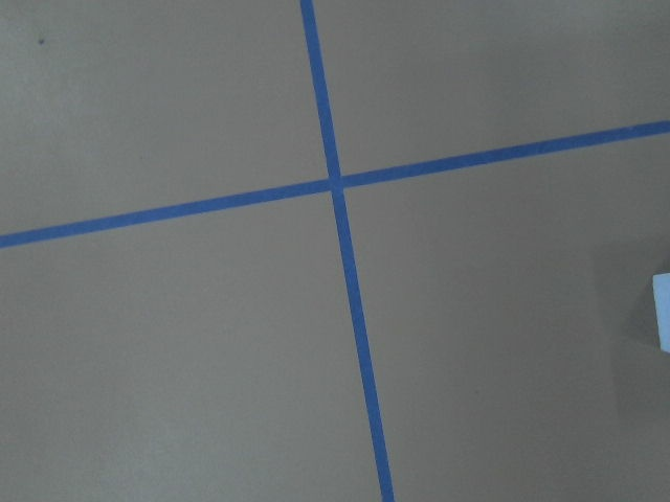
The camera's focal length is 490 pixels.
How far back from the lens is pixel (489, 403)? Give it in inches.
16 in
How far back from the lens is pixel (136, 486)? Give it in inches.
16 in
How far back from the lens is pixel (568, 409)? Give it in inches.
16 in
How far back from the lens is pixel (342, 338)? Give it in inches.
16 in
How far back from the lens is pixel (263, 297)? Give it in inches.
16 in
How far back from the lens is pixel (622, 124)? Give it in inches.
15 in
